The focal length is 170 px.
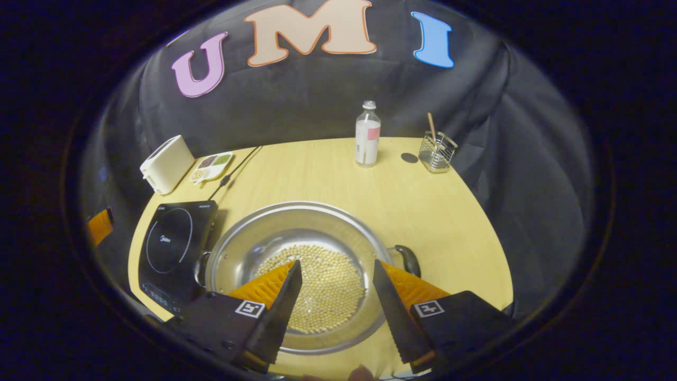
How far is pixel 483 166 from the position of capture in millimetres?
593

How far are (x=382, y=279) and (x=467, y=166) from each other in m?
0.796

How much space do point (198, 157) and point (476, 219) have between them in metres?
0.981

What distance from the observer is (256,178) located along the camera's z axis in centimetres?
43.9

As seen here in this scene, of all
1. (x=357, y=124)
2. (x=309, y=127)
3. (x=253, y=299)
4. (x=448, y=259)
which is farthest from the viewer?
(x=309, y=127)

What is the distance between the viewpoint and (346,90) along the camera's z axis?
423mm

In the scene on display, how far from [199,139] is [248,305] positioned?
0.712 meters

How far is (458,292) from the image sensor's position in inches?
7.86

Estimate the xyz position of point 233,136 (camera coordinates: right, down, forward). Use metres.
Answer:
(-0.393, -0.244, 0.507)

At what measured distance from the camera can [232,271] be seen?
0.215 meters

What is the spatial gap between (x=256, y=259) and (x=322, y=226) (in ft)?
0.465

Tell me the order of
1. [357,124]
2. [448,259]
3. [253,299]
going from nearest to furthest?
1. [253,299]
2. [448,259]
3. [357,124]

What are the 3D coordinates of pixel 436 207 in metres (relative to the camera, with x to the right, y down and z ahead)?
(0.220, 0.033, 0.343)

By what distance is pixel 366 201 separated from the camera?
0.366 m

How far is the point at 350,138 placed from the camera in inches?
22.45

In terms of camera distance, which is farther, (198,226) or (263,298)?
(198,226)

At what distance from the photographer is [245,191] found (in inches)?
15.85

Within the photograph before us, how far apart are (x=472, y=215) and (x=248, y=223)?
0.475 metres

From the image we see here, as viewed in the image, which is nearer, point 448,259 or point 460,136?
point 448,259

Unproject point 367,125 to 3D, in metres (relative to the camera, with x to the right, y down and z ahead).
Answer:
(0.065, -0.180, 0.359)

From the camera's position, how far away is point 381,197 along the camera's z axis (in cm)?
37.2

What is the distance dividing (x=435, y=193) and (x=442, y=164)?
0.335ft

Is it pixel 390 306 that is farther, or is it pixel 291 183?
pixel 291 183
